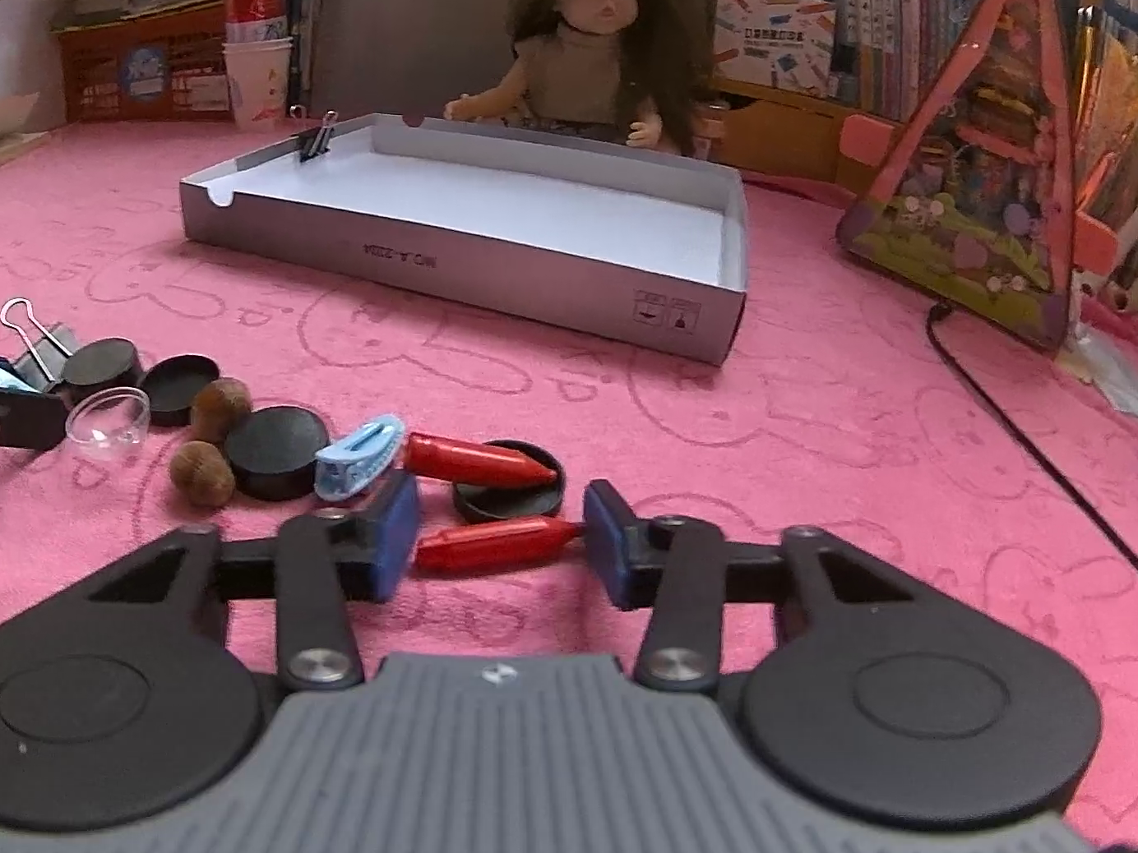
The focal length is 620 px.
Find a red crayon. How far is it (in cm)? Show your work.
Position in the image: (432, 458)
Edges: (404, 452), (556, 478)
Size in pixels = √((556 - 404)² + (478 - 452)²) = 154 px
Real size ≈ 4.5 cm
Distance from the camera = focal length · real size / size in pixels = 620 · 4.5 / 154 = 18.1 cm
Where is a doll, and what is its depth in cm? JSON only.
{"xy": [611, 61], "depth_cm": 46.6}
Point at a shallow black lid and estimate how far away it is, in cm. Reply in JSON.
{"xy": [478, 502], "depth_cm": 17.1}
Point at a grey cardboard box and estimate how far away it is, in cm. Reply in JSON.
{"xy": [620, 242], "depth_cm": 35.4}
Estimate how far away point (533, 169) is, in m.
0.462
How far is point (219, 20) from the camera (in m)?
0.581
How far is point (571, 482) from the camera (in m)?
0.186
